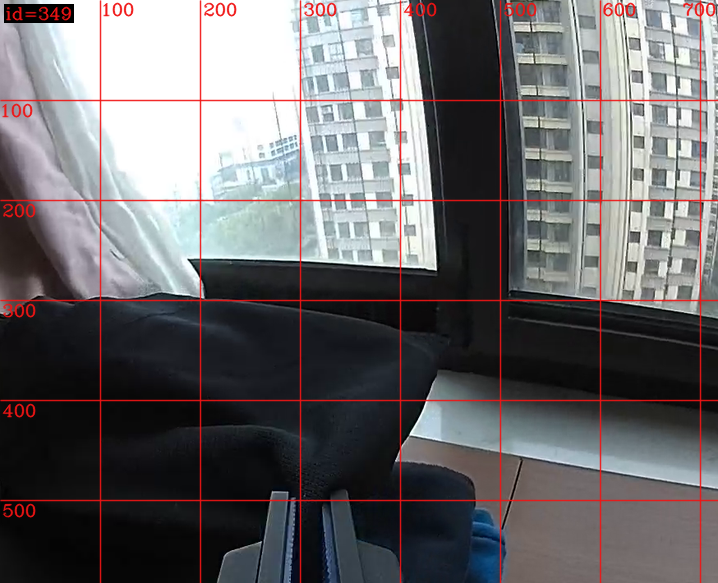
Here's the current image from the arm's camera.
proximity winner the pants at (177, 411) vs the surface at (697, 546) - The pants at (177, 411)
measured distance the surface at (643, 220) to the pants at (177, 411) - 50.5 cm
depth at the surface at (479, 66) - 41.4 cm
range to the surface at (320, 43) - 48.6 cm
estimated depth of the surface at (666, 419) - 44.9 cm
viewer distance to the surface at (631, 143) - 45.1 cm
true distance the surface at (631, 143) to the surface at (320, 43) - 33.3 cm
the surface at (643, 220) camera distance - 48.1 cm
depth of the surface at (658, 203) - 46.8 cm
